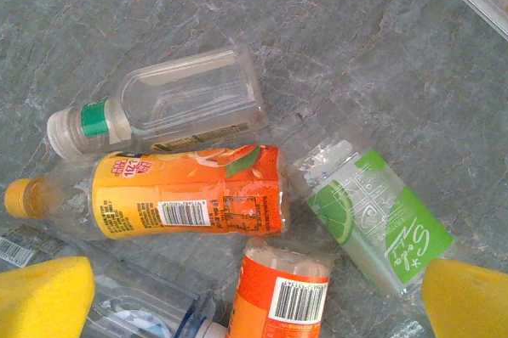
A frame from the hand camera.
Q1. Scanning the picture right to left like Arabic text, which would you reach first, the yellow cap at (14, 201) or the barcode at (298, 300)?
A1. the barcode

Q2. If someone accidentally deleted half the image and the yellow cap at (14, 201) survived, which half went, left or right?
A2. right

